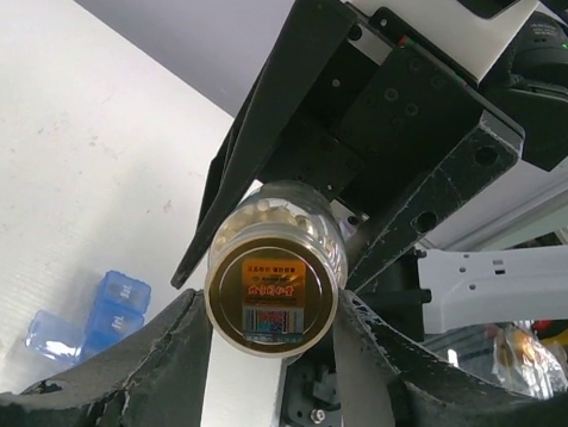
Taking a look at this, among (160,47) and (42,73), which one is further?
(160,47)

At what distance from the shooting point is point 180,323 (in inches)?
4.18

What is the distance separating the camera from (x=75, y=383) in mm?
70

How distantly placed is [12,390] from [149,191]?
8.83 inches

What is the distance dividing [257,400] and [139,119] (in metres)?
0.32

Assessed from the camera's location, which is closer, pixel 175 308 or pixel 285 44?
pixel 175 308

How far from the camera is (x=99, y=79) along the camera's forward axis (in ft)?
1.66

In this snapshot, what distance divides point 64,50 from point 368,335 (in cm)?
51.1

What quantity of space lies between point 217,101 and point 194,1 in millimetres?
133

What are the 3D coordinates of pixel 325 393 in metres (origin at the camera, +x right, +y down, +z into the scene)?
(0.041, 0.179, 0.457)

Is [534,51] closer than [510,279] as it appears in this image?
Yes

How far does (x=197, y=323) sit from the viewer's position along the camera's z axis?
118mm

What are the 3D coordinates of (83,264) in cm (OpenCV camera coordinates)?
(-16.6, 4.2, 38.0)

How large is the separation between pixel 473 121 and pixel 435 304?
246 millimetres

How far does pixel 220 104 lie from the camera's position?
26.24 inches

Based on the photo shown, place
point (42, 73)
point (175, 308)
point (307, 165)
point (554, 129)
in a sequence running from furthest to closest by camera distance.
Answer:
1. point (42, 73)
2. point (554, 129)
3. point (307, 165)
4. point (175, 308)

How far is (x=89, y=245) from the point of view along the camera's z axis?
394mm

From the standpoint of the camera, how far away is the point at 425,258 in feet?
1.39

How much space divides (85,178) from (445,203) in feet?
1.14

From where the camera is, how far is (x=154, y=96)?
0.55 metres

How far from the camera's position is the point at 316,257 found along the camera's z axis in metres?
0.13

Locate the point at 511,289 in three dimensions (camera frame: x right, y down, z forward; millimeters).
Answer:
(185, 62, 381)

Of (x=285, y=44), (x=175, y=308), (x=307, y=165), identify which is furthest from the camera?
(x=307, y=165)
